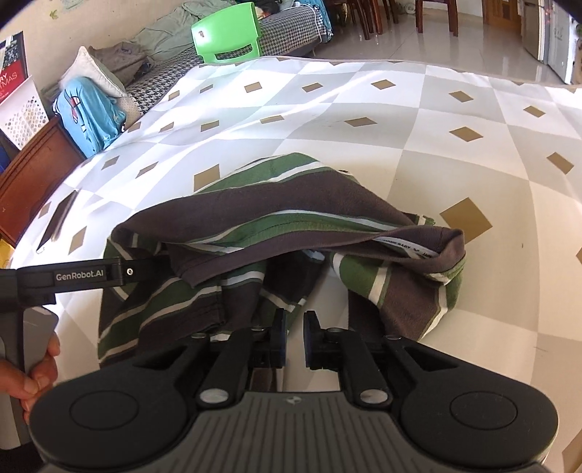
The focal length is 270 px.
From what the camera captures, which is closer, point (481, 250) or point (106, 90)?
point (481, 250)

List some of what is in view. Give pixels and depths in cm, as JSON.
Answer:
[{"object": "checked tablecloth", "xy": [454, 108], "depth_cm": 37.4}]

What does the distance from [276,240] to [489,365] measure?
179 millimetres

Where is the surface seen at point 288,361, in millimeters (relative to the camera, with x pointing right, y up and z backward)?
(-3, -82, -195)

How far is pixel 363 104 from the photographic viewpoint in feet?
1.440

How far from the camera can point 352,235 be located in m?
0.160

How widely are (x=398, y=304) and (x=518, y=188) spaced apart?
22.6cm

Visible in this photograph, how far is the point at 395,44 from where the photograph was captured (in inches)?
58.03

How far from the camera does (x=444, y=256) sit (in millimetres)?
155

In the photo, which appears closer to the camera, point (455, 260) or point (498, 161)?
point (455, 260)

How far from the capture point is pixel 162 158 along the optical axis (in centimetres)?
46.9

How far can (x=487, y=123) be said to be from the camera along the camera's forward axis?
1.067 ft

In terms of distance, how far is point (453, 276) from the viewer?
16.0 cm

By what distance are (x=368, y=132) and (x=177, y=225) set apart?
0.965 ft

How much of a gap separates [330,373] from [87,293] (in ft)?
1.092

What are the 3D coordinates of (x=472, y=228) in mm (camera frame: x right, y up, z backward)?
(167, 22, -212)

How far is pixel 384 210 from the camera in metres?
0.161

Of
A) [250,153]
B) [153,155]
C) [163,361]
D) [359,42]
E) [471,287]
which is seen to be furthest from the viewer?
[359,42]
